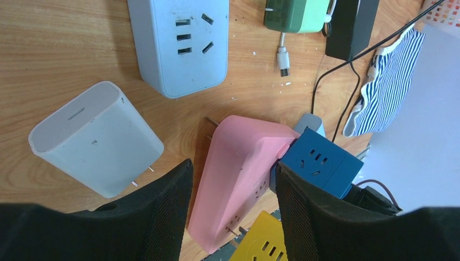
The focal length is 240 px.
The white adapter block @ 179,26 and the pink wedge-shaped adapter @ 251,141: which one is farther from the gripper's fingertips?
The white adapter block
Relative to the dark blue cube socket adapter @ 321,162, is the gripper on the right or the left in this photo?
Left
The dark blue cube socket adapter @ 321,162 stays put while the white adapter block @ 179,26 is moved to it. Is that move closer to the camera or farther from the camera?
Farther
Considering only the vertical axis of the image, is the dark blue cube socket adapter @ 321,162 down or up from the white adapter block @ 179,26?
Down
